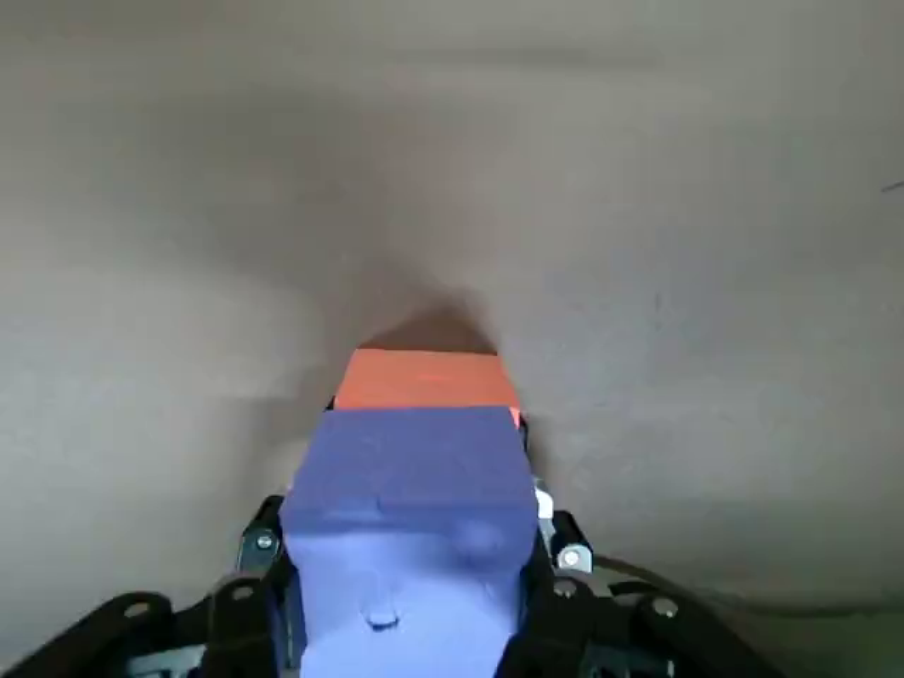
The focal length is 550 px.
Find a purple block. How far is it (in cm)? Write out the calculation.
Location: (410, 512)
Edge pixels: (286, 542), (533, 542)
Size in pixels = 533 - 286 = 247 px
Physical size ≈ 5.4 cm
Distance = focal length · physical size / size in pixels = 550 · 5.4 / 247 = 12.0 cm
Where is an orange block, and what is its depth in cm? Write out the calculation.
Location: (382, 380)
Edge pixels: (345, 376), (513, 390)
Size in pixels = √((513 - 345)² + (390 - 376)²) = 169 px
Physical size ≈ 6.2 cm
Distance = focal length · physical size / size in pixels = 550 · 6.2 / 169 = 20.2 cm
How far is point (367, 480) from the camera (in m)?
0.127
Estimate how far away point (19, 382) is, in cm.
23.5
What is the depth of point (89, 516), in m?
0.254
